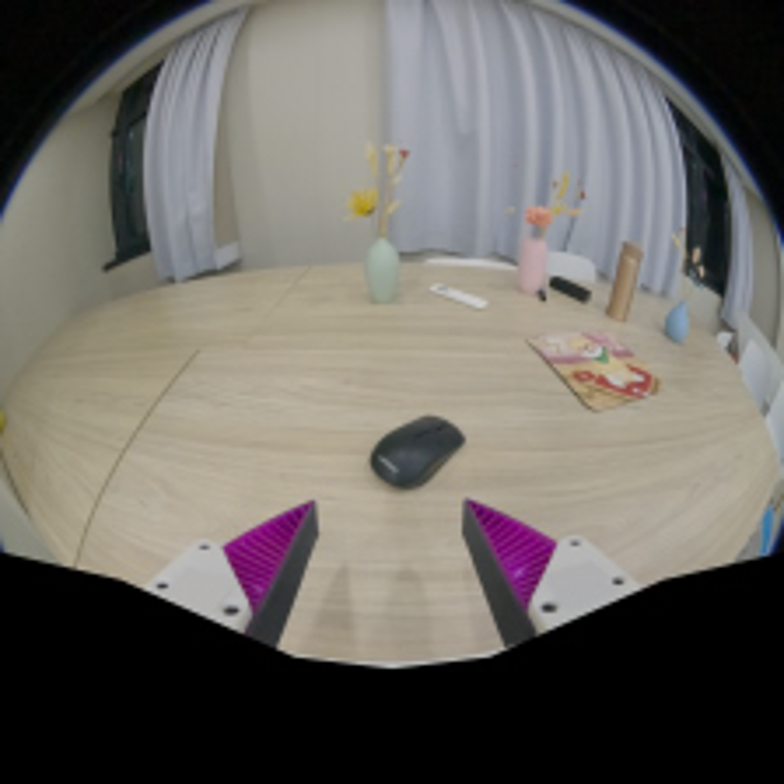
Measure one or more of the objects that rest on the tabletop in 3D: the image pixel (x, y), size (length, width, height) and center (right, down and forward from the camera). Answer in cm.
black computer mouse: [407, 456], [9.4, 5.2, 3.2], [2.7, 6.3, 30.1] cm

